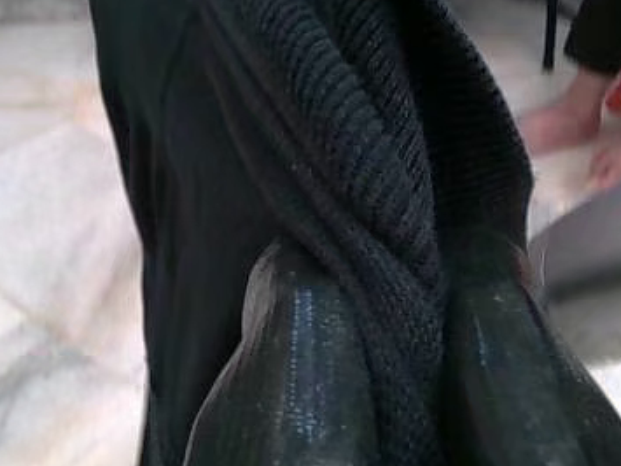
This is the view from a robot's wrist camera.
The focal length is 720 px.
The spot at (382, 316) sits 6.7 cm from the camera.
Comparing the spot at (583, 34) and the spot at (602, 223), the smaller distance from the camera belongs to the spot at (602, 223).
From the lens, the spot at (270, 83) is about 7.9 cm away.
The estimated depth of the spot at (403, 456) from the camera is 6.3 cm.
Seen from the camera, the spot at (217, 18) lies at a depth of 8.6 cm.
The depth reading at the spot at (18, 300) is 106.0 cm.
